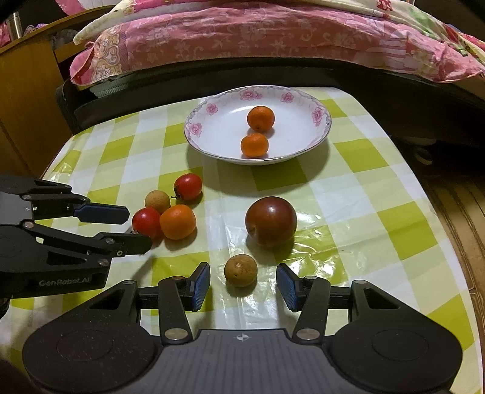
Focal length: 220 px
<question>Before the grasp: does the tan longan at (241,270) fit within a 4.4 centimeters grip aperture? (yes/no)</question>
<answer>Yes</answer>
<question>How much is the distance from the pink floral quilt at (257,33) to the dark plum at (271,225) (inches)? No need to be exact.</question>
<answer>It's about 13 inches.</answer>
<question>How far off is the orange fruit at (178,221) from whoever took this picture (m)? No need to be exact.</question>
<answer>Roughly 0.19 meters from the viewpoint.</answer>
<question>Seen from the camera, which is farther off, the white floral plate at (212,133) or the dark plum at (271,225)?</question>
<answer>The white floral plate sits farther back.</answer>
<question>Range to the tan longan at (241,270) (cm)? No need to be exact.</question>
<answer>The depth is 16 centimeters.</answer>
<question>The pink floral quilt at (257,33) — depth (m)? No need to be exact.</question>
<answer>About 0.28 meters.</answer>
